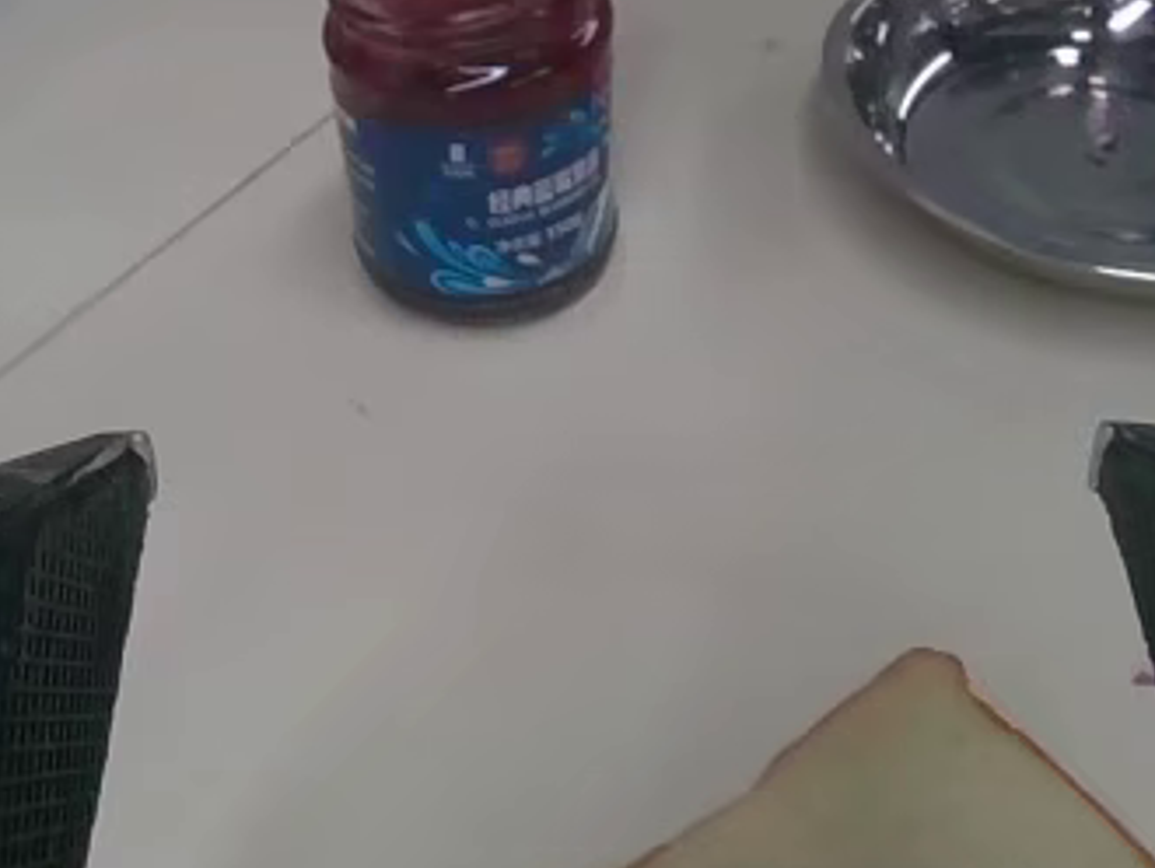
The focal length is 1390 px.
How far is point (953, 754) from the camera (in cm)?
20.3
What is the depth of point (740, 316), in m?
0.289
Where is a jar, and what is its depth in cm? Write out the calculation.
Pixel: (470, 19)
Edges: (335, 97), (611, 92)
Apparent span = sqrt((611 - 335)^2 + (97 - 92)^2) = 276 px
True span ≈ 5.3 cm
Distance = focal length * true span / apparent span = 1390 * 5.3 / 276 = 26.7 cm
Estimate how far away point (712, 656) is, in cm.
22.9
